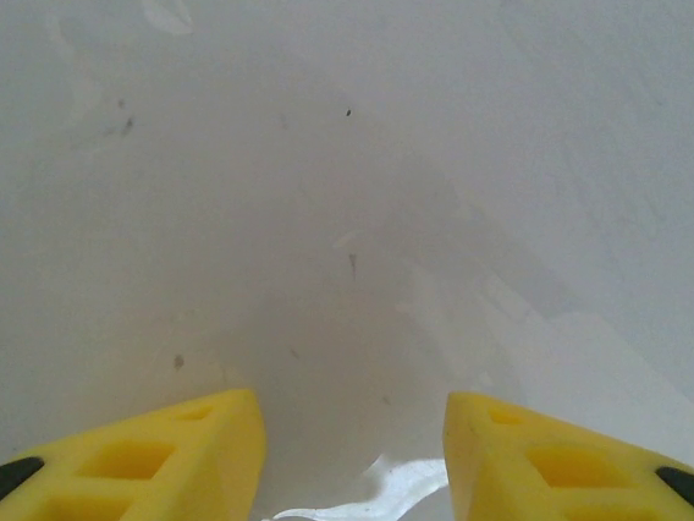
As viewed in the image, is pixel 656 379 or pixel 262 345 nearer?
pixel 262 345

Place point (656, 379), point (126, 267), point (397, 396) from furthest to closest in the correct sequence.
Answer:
point (656, 379) → point (397, 396) → point (126, 267)

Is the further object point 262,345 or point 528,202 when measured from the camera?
point 528,202

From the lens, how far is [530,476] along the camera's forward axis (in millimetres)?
61

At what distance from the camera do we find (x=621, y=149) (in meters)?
0.117

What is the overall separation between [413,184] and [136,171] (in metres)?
0.052

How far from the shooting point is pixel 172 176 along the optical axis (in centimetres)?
8.1

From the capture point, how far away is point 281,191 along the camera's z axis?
88 mm

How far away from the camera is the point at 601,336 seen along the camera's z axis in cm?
12.1

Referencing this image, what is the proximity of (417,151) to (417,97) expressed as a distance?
0.011 m

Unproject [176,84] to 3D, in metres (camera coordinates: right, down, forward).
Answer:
(-0.028, -0.029, 0.080)

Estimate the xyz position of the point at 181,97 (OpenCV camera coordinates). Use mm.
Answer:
(-28, -27, 80)

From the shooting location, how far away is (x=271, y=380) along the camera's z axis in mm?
88

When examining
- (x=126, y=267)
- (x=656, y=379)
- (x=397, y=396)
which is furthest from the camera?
(x=656, y=379)

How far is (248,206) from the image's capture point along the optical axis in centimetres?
8.6

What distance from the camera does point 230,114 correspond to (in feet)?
0.273

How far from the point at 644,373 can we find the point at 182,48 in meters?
0.135

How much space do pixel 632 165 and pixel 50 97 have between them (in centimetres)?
12.6

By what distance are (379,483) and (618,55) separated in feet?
0.371

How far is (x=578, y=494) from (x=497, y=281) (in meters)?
0.056

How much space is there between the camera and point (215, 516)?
0.230ft

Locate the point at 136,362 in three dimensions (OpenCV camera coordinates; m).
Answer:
(-0.036, 0.017, 0.081)

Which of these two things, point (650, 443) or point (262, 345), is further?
point (650, 443)
